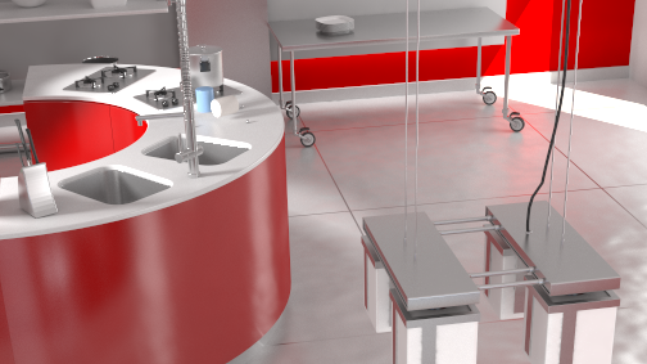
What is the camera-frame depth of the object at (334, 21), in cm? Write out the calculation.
Edges: (315, 22), (354, 22)
Actual span across the line of sight ≈ 25.2 cm
Span in the image = 354 - 315 = 39 px
Focal length ≈ 1140 px
Depth = focal length * actual span / span in the image = 1140 * 25.2 / 39 = 736.6 cm
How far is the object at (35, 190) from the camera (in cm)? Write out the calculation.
Edges: (28, 166), (41, 217)
Actual span across the line of sight ≈ 19.4 cm
Span in the image = sqrt((41 - 28)^2 + (217 - 166)^2) = 53 px
Depth = focal length * actual span / span in the image = 1140 * 19.4 / 53 = 417.3 cm
